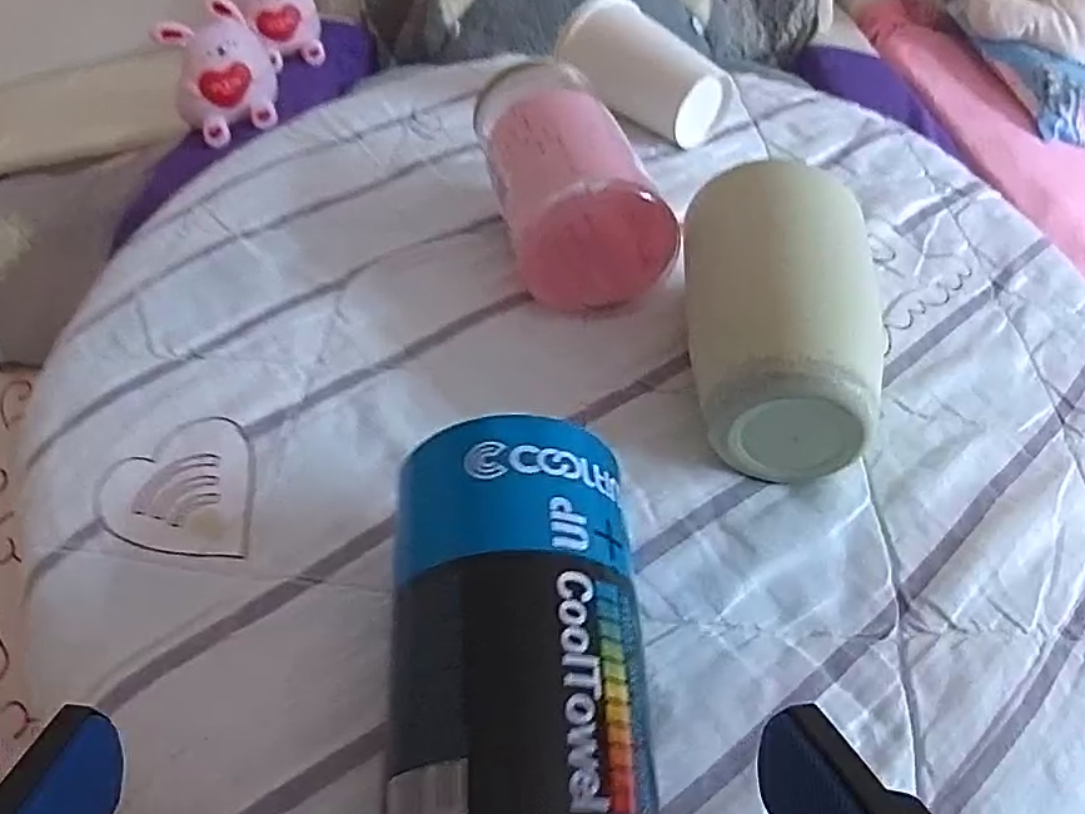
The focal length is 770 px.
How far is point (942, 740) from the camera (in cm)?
18.5
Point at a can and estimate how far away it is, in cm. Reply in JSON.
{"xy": [522, 655], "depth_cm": 16.0}
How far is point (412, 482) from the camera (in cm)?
20.4
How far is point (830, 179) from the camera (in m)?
0.25
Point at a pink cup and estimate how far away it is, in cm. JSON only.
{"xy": [576, 197], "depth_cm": 27.0}
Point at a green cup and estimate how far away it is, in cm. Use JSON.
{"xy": [785, 314], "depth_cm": 22.2}
